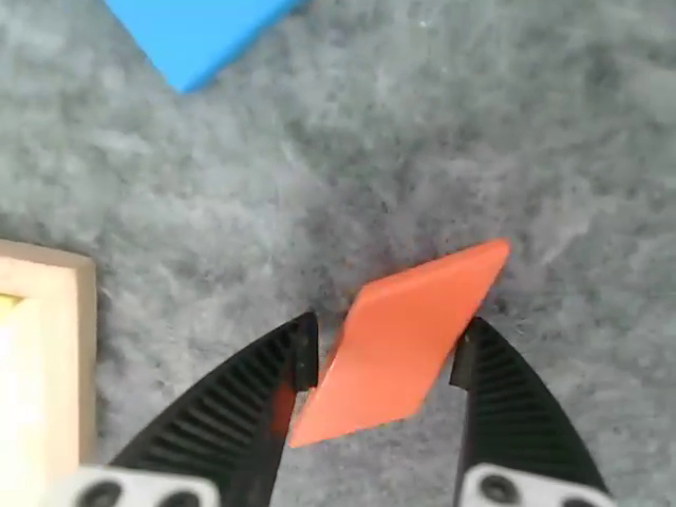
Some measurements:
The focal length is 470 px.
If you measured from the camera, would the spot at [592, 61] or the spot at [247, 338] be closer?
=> The spot at [592, 61]
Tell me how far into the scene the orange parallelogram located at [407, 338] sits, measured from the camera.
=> 11.3 centimetres
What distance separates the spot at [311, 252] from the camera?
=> 11.5 centimetres
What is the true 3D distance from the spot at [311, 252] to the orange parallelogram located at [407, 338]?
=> 3.1 centimetres
